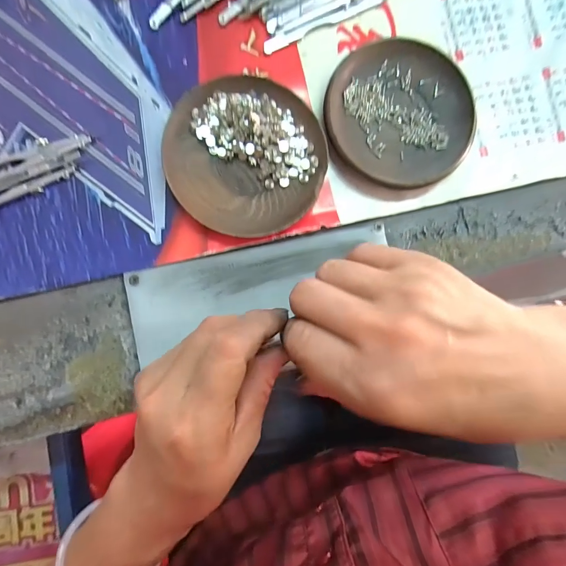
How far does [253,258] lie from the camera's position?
0.844 feet

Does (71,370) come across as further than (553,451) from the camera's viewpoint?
No

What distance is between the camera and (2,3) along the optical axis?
0.253 m

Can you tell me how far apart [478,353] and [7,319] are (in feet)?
0.966

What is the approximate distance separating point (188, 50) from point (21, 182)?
0.157 meters

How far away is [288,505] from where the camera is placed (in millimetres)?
305

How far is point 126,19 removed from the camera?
0.851 ft

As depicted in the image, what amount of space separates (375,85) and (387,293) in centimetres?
20.4

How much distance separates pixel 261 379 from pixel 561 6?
0.397 meters

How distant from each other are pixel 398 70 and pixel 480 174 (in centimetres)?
10.4

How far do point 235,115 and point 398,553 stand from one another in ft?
1.027

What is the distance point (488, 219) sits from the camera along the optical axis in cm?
28.1

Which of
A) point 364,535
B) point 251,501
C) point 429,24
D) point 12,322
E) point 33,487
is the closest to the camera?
point 364,535

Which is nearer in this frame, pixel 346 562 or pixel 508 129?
pixel 346 562

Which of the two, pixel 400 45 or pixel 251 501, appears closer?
pixel 400 45

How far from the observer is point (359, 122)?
0.879 feet

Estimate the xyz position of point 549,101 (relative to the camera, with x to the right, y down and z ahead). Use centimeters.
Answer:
(22.4, -15.2, 29.0)

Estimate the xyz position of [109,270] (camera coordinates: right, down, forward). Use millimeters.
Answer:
(-126, -9, 251)

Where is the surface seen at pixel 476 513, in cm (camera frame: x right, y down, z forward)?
(11.7, 13.9, 20.9)

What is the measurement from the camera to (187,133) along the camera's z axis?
0.819 feet

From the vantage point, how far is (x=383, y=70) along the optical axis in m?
0.269

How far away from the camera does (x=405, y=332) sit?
132 mm

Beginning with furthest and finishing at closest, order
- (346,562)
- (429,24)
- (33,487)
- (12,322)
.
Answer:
(33,487) > (429,24) > (12,322) > (346,562)
